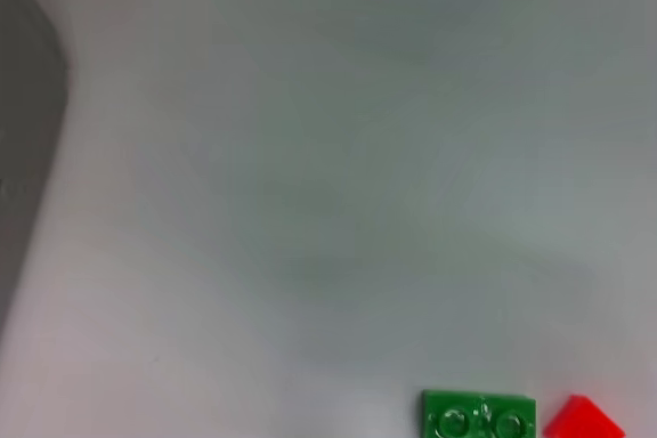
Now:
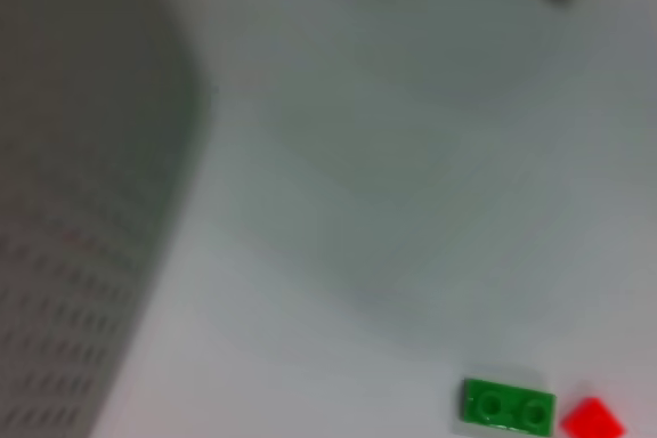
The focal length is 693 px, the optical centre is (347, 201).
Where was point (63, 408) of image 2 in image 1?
out of view
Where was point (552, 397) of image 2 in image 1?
[531, 403]
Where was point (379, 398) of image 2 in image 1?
[317, 428]
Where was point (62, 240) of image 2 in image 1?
out of view
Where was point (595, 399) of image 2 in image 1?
[584, 398]
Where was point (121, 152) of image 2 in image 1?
out of view
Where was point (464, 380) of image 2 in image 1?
[421, 393]
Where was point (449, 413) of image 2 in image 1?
[407, 436]
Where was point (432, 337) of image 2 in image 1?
[378, 343]
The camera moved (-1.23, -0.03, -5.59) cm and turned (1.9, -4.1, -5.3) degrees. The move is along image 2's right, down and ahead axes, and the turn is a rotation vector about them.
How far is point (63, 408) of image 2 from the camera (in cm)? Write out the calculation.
Match in image 1: out of view, so can't triangulate
Estimated depth ≈ 21.7 cm
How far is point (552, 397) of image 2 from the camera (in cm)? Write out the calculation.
Match in image 1: (531, 403)
Lens distortion: small
Corrected for the turn = (531, 403) rotated by (-1.9, 4.1, 5.3) degrees = (566, 452)
Parallax in y = 452 - 397 = 55 px
Pixels from centre = 452 - 201 = 251 px
Depth = (focal length * move down - pixels from centre * move ahead) / parallax = (693 * (-0.03) - 251 * (-5.59)) / 55 = (-20.79 - (-1403.09)) / 55 = 1382.3 / 55 = 25.1 cm
